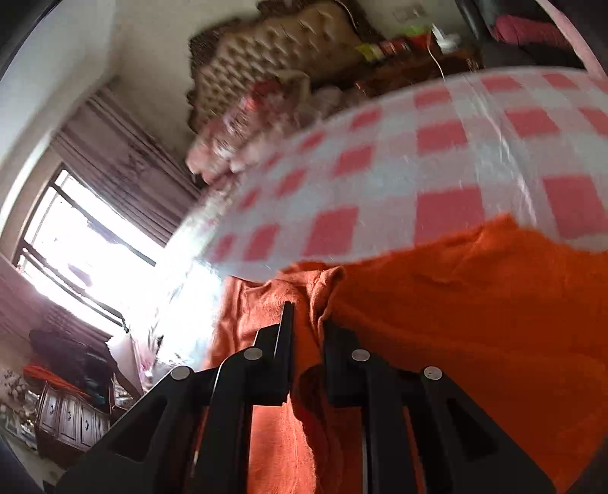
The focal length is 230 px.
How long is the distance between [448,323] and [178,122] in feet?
9.674

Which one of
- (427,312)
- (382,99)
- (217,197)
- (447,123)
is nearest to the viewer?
(427,312)

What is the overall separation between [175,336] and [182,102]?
8.181 feet

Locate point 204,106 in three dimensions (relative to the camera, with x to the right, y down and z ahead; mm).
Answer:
(-965, -1396, 1780)

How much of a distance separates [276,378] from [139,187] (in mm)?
2765

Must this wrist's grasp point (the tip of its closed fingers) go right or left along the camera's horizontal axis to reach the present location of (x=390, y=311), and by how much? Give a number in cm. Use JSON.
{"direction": "right", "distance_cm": 5.2}

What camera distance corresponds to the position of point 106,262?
2019mm

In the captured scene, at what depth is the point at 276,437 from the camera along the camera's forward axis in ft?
0.421

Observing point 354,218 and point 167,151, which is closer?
point 354,218

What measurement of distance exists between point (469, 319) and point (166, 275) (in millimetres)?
1682

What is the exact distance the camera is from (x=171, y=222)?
234.9cm

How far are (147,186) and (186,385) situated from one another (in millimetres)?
2765

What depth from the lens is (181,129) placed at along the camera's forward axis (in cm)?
219.0

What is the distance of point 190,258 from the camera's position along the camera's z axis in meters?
1.201

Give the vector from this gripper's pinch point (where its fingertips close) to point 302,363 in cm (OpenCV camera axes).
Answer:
(-0.2, 0.7, -4.4)

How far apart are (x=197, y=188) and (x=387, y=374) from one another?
2.872 meters

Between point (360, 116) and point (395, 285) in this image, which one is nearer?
point (395, 285)

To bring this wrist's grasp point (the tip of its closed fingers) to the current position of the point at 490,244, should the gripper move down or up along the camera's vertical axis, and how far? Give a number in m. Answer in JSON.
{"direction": "up", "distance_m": 0.041}

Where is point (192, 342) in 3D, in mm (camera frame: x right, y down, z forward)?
(-168, 134, 300)

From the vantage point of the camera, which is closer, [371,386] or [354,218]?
[371,386]

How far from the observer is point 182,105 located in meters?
1.864

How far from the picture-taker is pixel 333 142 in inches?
13.26

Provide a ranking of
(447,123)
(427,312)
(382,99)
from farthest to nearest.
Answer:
(382,99) > (447,123) > (427,312)

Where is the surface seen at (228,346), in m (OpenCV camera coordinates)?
(-0.069, 0.085, 0.192)

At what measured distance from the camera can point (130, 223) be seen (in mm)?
2021

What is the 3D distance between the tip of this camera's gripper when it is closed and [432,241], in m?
0.101

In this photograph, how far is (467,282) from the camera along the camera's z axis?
11.3cm
